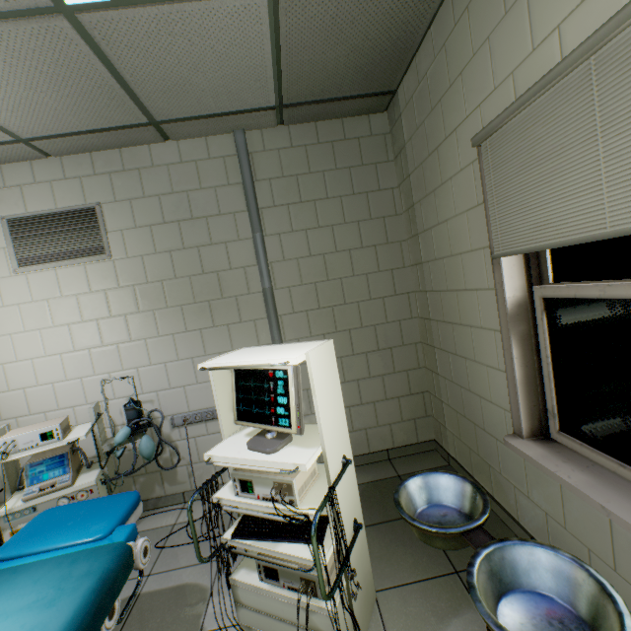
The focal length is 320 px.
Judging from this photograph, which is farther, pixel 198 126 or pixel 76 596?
pixel 198 126

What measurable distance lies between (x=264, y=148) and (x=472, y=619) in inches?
140

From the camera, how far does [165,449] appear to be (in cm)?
297

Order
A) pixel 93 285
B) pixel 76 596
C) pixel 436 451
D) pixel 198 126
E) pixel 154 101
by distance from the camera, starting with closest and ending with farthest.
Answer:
pixel 76 596, pixel 154 101, pixel 198 126, pixel 93 285, pixel 436 451

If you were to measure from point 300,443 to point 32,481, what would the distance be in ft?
7.09

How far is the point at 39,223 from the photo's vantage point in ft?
9.03

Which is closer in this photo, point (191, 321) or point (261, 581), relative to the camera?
point (261, 581)

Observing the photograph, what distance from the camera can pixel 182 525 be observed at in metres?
2.68

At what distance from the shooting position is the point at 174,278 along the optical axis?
288cm

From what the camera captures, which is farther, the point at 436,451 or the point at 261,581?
the point at 436,451

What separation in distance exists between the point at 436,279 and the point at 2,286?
12.2 feet

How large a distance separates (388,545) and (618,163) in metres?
2.38

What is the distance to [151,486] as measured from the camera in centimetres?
299

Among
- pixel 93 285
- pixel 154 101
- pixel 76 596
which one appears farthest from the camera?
pixel 93 285

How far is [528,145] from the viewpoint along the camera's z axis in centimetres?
138

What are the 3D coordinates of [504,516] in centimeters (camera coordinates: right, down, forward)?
(128, 136, 213)

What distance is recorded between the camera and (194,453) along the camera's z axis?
3.00 m

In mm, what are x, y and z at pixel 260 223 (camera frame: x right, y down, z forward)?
(-497, -837, 2865)

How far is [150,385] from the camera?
293 centimetres

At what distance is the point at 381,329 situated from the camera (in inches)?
121

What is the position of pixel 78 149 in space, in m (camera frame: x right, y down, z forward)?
(-2.01, -1.41, 2.68)

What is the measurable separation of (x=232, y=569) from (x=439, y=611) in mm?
1326

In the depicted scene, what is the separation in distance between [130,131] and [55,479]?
2.71 metres
